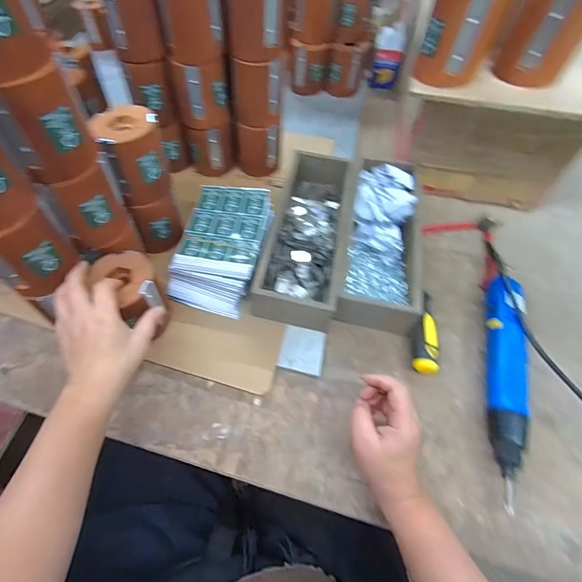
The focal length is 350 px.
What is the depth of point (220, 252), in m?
0.48
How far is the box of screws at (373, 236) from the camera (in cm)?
50.8
